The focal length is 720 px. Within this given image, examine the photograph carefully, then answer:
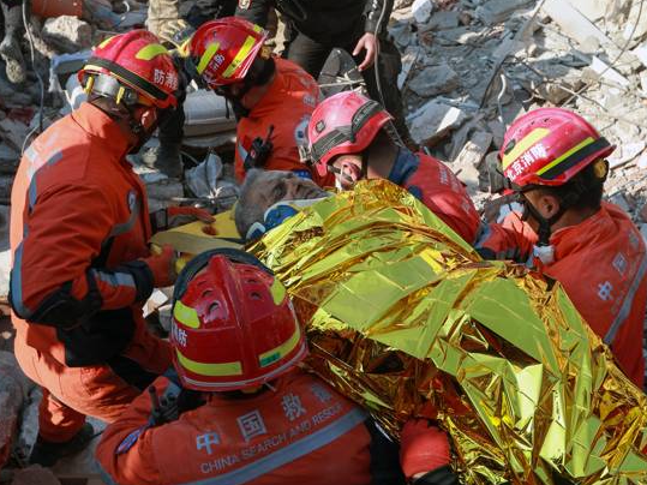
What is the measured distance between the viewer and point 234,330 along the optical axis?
2027 millimetres

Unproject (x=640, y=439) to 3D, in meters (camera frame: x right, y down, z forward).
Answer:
(0.89, 0.56, 2.01)

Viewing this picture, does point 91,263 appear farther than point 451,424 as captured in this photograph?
Yes

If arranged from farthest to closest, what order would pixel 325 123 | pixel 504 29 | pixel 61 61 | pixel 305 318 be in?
pixel 504 29 > pixel 61 61 > pixel 325 123 > pixel 305 318

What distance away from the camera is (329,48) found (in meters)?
5.54

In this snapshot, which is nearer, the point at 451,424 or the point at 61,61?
the point at 451,424

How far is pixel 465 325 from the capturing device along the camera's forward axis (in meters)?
2.15

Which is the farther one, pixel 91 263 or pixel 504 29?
pixel 504 29

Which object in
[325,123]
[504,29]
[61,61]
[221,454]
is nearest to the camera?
[221,454]

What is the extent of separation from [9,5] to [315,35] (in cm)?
299

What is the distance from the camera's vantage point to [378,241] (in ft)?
8.48

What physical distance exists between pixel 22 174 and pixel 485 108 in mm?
4594

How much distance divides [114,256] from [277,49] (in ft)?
14.0

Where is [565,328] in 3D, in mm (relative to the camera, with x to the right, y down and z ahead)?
(742, 263, 2193)

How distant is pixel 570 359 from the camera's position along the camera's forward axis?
2104mm

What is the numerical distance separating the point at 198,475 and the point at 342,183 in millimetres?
1764

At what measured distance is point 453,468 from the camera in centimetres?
209

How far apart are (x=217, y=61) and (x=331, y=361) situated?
7.62 ft

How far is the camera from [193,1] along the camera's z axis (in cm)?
552

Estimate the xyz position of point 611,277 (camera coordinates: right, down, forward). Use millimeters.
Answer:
(1114, 137, 2765)

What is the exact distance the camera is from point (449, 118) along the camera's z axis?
6.28m

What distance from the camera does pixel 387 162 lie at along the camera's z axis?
338 cm

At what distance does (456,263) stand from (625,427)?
75cm
